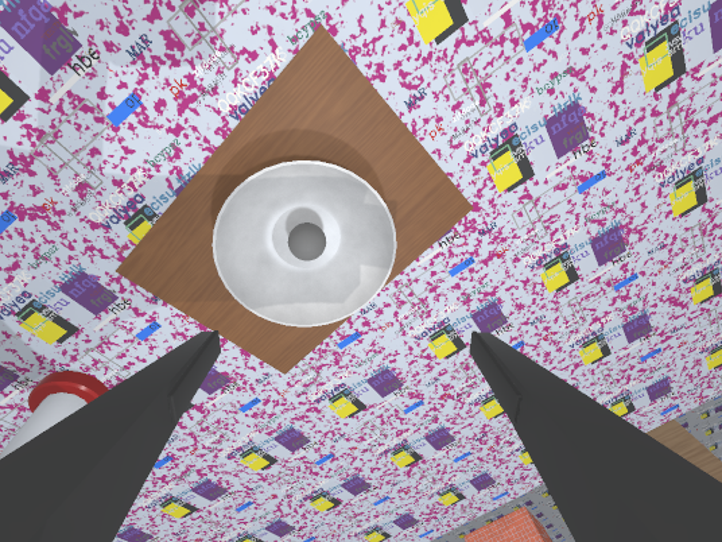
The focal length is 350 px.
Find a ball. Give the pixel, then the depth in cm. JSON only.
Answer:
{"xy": [306, 242], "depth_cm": 37.3}

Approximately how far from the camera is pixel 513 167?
16.55 inches

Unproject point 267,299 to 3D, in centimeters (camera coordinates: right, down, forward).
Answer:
(-11.2, 3.5, 41.9)

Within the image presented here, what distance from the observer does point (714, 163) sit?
462 millimetres

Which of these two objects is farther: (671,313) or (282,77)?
(671,313)

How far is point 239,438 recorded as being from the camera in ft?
1.85

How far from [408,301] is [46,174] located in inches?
16.99

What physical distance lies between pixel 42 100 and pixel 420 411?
0.63m

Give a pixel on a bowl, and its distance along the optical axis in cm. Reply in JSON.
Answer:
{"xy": [267, 255], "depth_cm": 41.6}

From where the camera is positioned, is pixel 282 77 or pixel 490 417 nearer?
pixel 282 77

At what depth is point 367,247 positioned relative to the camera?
421 millimetres

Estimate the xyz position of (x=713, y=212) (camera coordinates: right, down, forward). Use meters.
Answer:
(0.481, -0.080, 0.498)

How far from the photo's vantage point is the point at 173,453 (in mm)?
558

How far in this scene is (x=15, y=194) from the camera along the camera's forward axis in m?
0.35

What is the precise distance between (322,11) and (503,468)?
2.669ft

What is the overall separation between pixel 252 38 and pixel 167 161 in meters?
0.15

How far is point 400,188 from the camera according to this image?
0.41 metres

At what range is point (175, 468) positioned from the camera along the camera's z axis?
1.887 feet

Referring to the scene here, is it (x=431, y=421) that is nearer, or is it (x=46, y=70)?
(x=46, y=70)
